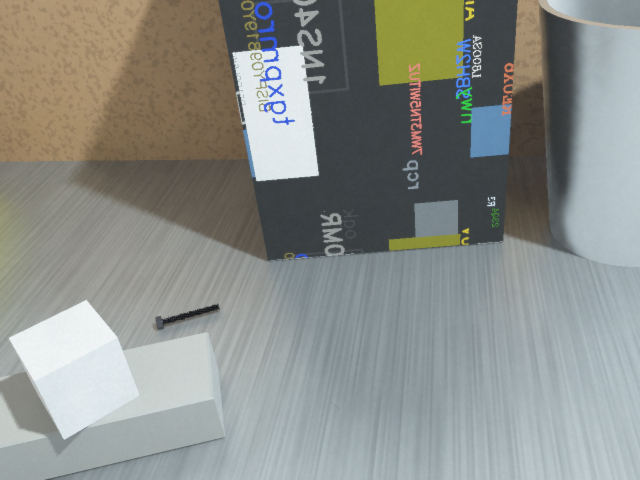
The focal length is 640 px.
Of the bolt @ (186, 315) and the block @ (75, 367), the lower depth value goes to the block.
From the lens, point (50, 324) is about one hundred ninety-one millimetres away.
In the real scene, the block @ (75, 367) and point (625, 425) are separated by one hundred sixty-one millimetres, point to point.
For point (169, 258) versus point (338, 101), closer to the camera is point (338, 101).
The bolt @ (186, 315) lies at a distance from point (50, 324) of about sixty-seven millimetres.
Of point (625, 425) and point (550, 321), the one with the larger depth is point (550, 321).
Point (557, 405) appears at a camera distance of one hundred ninety-nine millimetres.
